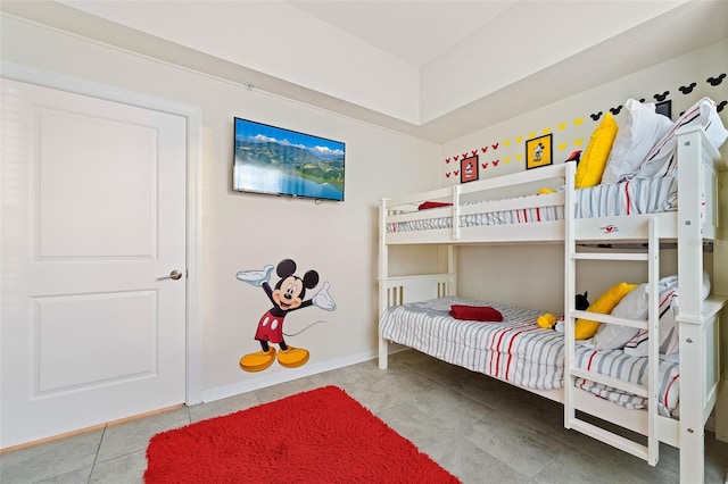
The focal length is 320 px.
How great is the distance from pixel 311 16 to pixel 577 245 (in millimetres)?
2705

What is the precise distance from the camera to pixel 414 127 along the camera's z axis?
10.5 ft

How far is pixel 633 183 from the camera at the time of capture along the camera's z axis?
4.75 feet

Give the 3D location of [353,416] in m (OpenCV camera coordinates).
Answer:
(-0.07, 1.11, 2.01)

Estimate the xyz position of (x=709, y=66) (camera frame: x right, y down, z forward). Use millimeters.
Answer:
(2124, -1081, 1946)

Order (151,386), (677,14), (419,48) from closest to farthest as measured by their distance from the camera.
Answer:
(677,14) < (151,386) < (419,48)

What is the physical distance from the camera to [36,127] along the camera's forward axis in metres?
1.79

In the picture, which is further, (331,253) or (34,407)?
(331,253)

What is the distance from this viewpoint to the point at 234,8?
2.11 meters

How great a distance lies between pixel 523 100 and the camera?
2.62m

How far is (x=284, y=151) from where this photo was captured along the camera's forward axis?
2.54 m

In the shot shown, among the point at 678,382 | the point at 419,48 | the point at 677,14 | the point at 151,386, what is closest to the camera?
the point at 678,382

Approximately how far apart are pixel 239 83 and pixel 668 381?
3.03 metres

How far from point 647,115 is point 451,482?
2.02 m

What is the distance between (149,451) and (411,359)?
216cm

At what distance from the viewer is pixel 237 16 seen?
83.3 inches

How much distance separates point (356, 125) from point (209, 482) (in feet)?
9.21

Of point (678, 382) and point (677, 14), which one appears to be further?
point (677, 14)

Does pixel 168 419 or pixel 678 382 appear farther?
pixel 168 419

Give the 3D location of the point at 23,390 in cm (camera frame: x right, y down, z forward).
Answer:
(-190, 83, 176)

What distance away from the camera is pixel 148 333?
2.11m

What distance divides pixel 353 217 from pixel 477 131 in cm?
161

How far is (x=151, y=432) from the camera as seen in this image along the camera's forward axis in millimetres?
1881
